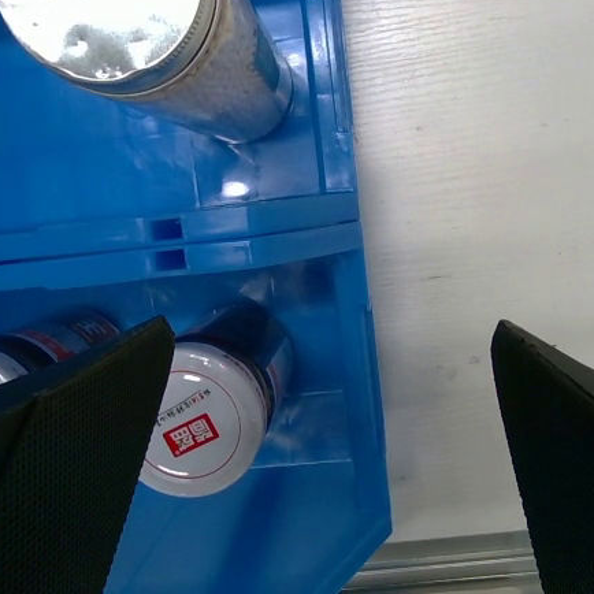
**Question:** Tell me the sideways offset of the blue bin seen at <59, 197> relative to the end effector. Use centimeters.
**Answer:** left 16 centimetres

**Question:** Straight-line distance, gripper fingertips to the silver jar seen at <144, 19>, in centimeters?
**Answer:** 10 centimetres

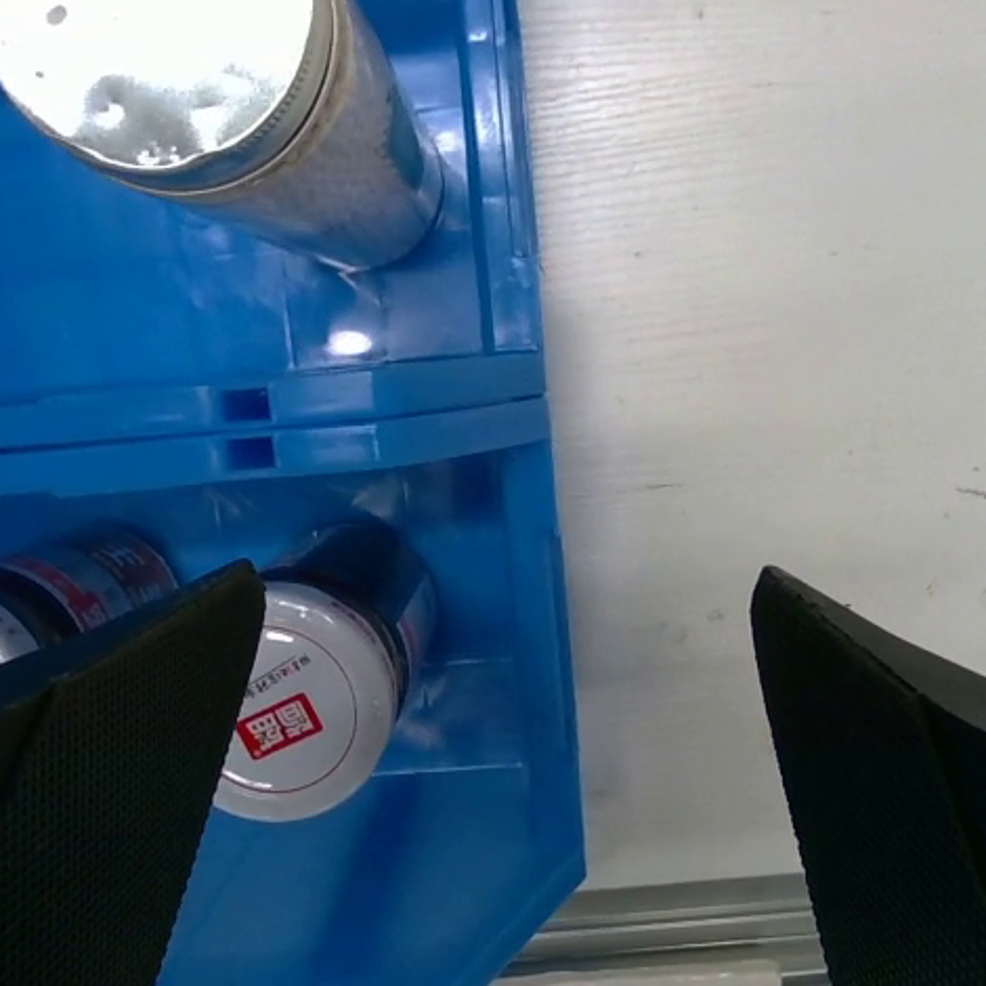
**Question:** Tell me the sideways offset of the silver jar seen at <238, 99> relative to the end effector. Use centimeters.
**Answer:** left 4 centimetres

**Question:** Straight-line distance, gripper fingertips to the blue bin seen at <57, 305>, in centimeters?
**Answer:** 23 centimetres

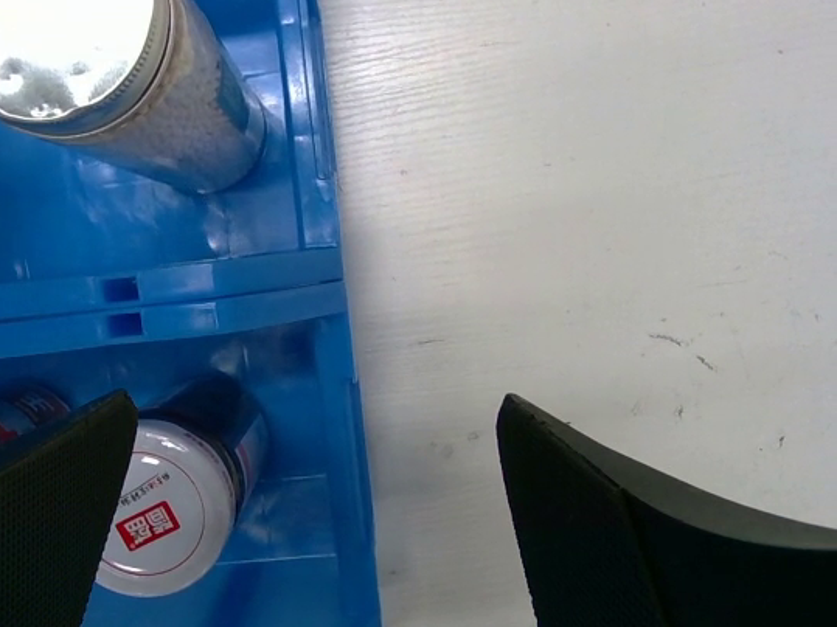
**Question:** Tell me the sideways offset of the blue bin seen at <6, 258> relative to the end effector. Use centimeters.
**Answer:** left 16 centimetres

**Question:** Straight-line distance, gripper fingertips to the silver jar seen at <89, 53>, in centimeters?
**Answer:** 10 centimetres

